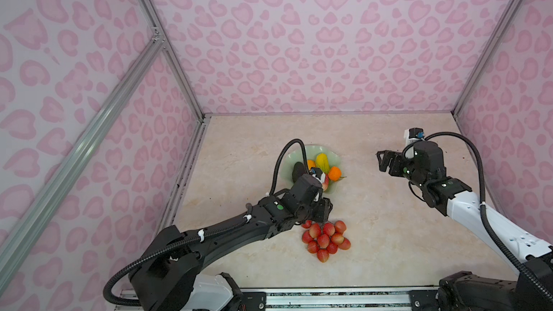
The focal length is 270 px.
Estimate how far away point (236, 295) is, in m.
0.64
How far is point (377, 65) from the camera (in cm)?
108.8
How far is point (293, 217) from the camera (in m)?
0.62
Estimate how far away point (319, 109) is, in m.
1.25
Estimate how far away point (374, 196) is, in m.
0.97
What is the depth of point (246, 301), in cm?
75.3
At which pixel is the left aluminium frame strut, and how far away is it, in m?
(155, 43), 0.909 m
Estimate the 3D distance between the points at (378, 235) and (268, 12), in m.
0.84
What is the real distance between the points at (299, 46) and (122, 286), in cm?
95.5
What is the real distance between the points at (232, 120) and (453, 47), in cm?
96.1
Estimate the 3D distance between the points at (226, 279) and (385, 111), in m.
0.95
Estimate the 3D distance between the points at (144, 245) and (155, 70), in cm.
59.4
